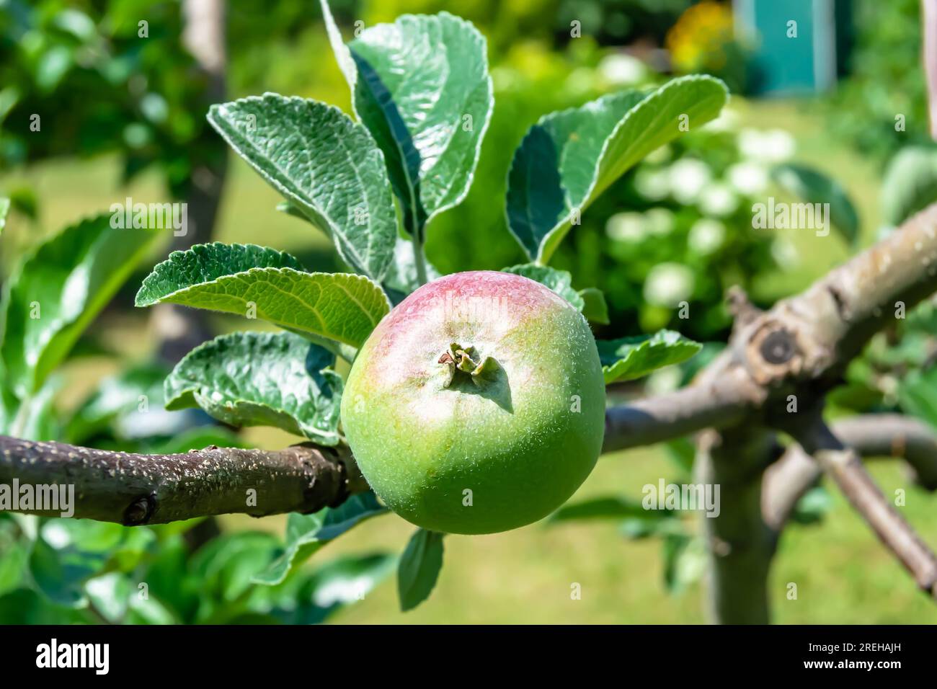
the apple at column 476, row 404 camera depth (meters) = 0.325
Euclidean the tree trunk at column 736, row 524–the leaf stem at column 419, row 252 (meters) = 0.198
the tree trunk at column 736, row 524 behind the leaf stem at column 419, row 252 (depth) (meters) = 0.138
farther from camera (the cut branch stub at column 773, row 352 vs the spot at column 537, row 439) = cut branch stub at column 773, row 352
